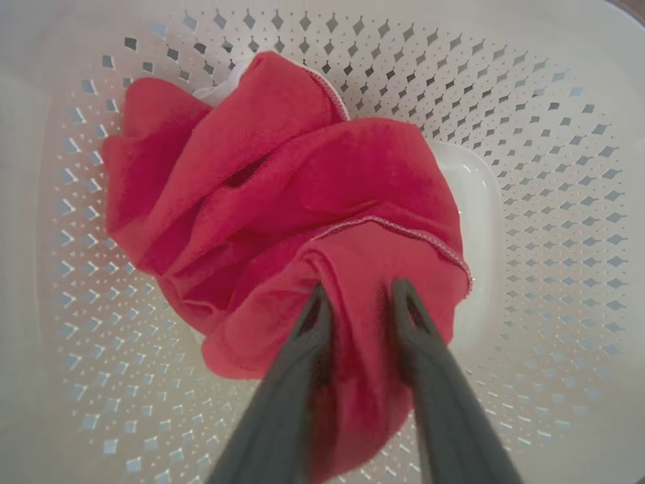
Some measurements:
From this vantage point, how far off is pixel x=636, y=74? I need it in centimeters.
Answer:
12.1
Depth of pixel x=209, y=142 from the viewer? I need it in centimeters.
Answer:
14.7
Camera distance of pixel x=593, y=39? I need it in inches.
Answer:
5.1
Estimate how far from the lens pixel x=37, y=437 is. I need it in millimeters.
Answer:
138
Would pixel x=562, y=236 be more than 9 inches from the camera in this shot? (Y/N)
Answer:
N.
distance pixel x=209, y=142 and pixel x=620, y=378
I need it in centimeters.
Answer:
20.8
